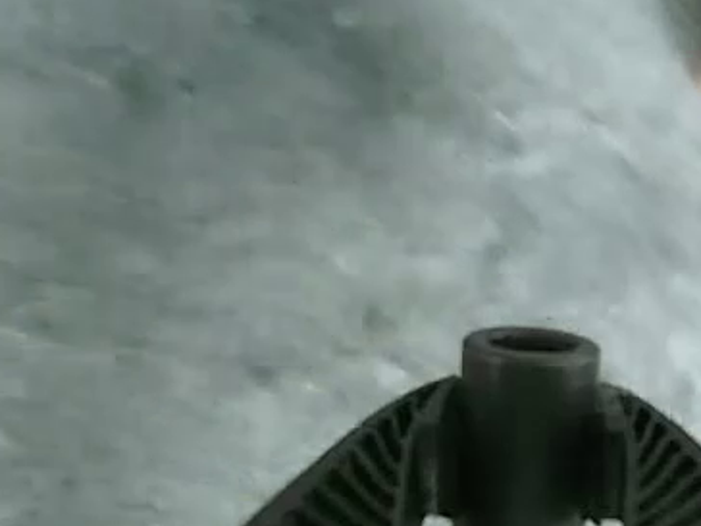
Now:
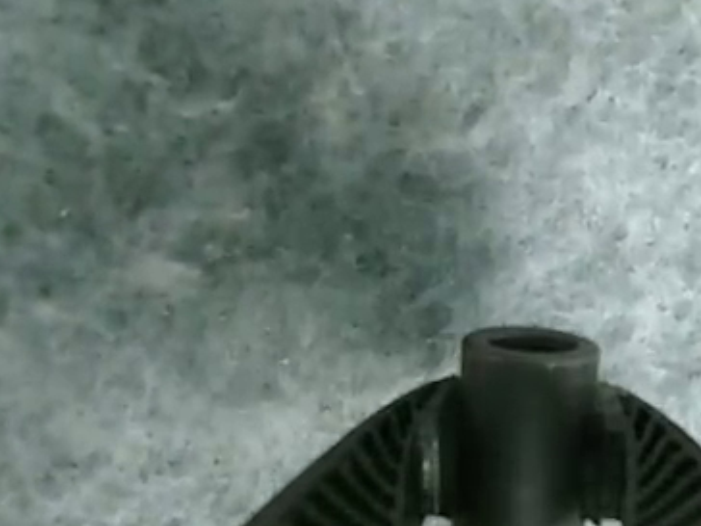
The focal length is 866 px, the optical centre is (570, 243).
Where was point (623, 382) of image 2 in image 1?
hidden
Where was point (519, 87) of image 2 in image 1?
[641, 278]
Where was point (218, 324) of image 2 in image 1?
hidden
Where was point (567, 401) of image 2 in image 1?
on the gripper
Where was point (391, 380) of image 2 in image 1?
hidden
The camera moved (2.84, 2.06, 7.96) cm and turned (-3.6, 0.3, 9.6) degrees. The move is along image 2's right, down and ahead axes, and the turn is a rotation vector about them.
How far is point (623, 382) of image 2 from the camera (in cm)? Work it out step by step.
Same point in image 1: hidden, so can't triangulate
Depth by eye ≈ 16.4 cm
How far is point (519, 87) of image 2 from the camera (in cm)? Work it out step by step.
Same point in image 1: (641, 278)
Lens distortion: small
With the camera's turn undone = (641, 278) rotated by (3.6, -0.3, -9.6) degrees = (637, 212)
Shift in y = 212 − 87 = 125 px
Pixels from centre = 212 − 243 = -31 px
Depth = (focal length × move down − pixels from centre × move ahead) / shift = (866 × 2.06 − (-31) × 7.96) / 125 = (1783.96 − (-246.76)) / 125 = 2030.72 / 125 = 16.2 cm
